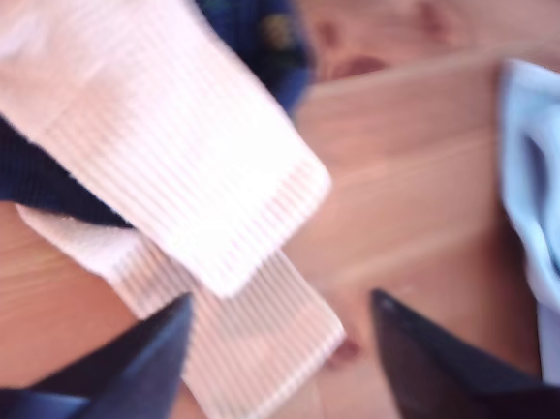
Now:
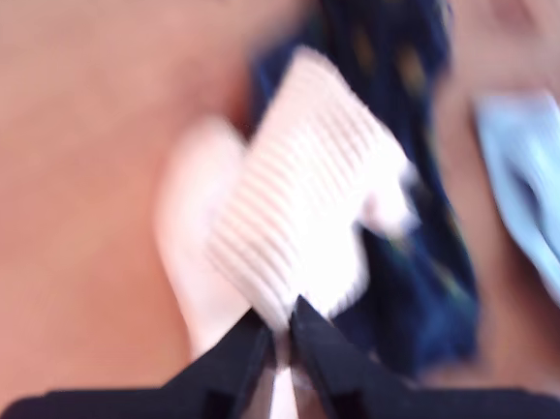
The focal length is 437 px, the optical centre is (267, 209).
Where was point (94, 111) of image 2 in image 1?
out of view
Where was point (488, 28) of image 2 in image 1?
out of view
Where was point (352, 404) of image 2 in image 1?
on the gripper
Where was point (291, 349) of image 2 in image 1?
on the gripper
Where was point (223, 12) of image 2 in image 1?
out of view
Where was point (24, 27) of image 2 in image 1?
out of view
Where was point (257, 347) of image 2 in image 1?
on the gripper
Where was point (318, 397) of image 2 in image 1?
on the gripper
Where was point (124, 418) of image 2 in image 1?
on the gripper
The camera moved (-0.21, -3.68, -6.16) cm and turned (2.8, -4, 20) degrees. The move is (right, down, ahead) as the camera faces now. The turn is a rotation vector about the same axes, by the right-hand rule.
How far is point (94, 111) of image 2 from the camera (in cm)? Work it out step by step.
Match in image 1: out of view, so can't triangulate
Estimated depth ≈ 23.4 cm
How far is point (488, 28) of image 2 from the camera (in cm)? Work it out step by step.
Match in image 1: out of view, so can't triangulate
Estimated depth ≈ 32.4 cm
